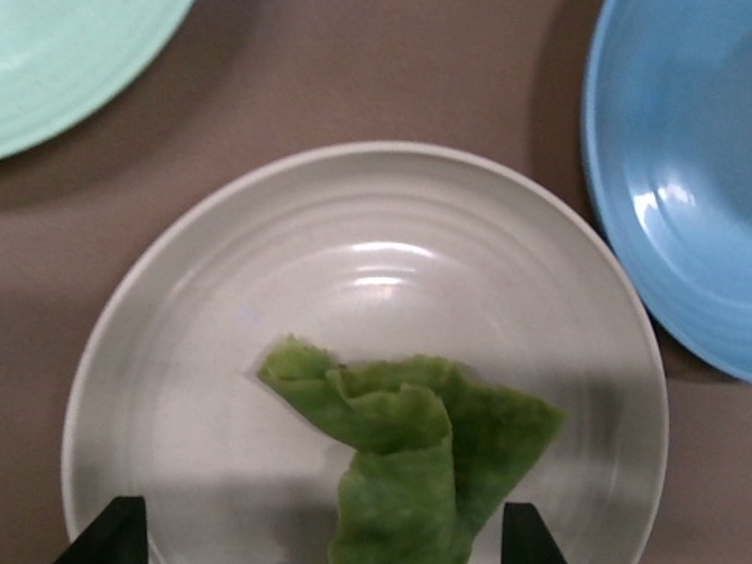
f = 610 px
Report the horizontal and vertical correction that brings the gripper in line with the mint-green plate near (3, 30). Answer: Left 0.095 m, then up 0.140 m.
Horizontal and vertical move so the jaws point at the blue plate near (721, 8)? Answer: Right 0.148 m, then up 0.169 m.
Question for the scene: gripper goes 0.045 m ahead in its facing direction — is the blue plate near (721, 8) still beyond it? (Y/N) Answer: Y.
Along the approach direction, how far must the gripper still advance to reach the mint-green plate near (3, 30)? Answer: Approximately 0.023 m.
